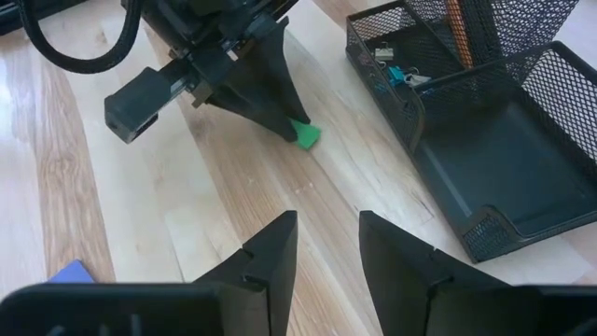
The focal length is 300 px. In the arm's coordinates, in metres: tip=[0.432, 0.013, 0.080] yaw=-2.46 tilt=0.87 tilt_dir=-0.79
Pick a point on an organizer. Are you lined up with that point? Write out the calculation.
Organizer: pixel (485, 140)
Where the gripper would land if lowered straight down: (334, 271)
Gap right in the image ≈ 0.115 m
Gap up in the image ≈ 0.089 m
Image right, in the arm's axes = (cos(yaw), sin(yaw)) = (cos(-2.46), sin(-2.46)) = (-0.777, -0.630)
Image up, in the arm's axes = (-sin(yaw), cos(yaw)) = (0.630, -0.777)
Move = gap right * image right + gap up * image up = 0.115 * (-0.777, -0.630) + 0.089 * (0.630, -0.777) = (-0.033, -0.142) m
Goal = tip + move = (0.432, 0.013) + (-0.033, -0.142) = (0.399, -0.129) m
Length of the move = sqrt((-0.033)^2 + (-0.142)^2) = 0.146 m
Lined up (within 0.02 m)? 0.146 >= 0.02, so no
